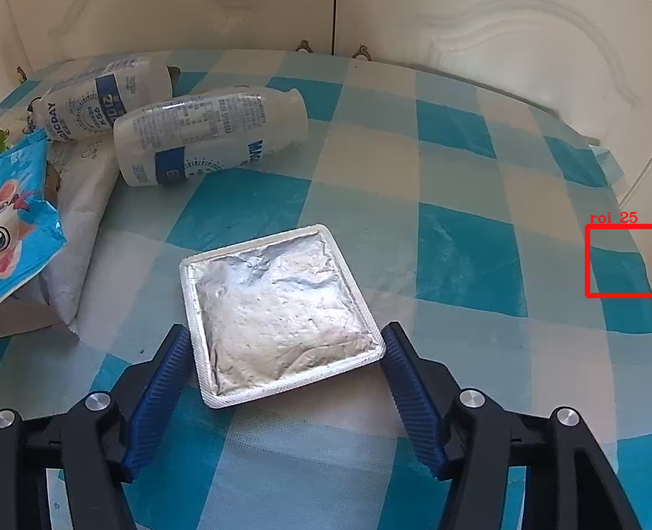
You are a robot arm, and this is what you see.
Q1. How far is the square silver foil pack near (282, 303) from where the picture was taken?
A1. Around 12.4 cm.

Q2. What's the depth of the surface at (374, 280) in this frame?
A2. Around 14.5 cm.

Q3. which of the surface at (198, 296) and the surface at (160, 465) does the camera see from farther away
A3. The surface at (198, 296).

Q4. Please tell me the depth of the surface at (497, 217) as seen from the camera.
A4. Around 17.2 cm.

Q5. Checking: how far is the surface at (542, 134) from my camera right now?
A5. Around 23.2 cm.

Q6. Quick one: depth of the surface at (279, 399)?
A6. Around 11.5 cm.

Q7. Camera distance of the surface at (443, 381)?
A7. Around 8.8 cm.

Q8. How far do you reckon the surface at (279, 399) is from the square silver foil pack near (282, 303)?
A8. Around 3.4 cm.

